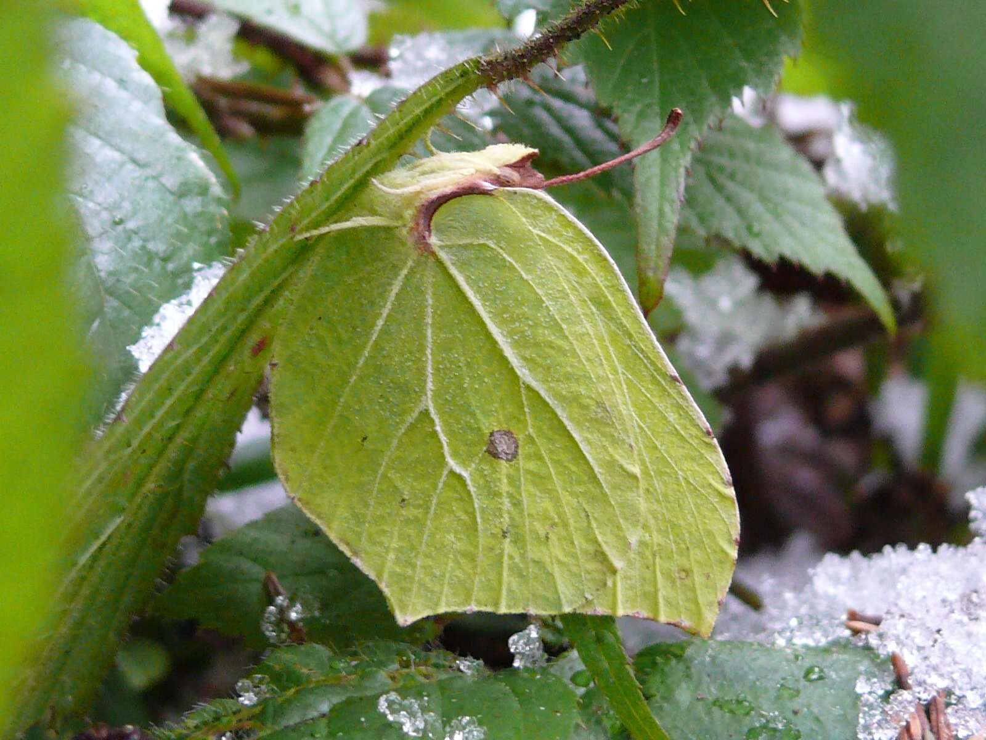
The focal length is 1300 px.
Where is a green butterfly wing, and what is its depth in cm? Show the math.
Location: (496, 422)
Opposite edges: (307, 267), (717, 599)
Apparent size = sqrt((717 - 307)^2 + (599 - 267)^2) = 528 px
Real size ≈ 3.3 cm
Distance from the camera = focal length * real size / apparent size = 1300 * 3.3 / 528 = 8.1 cm
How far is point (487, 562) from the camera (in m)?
0.082
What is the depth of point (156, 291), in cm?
8.1
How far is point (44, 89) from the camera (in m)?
0.043
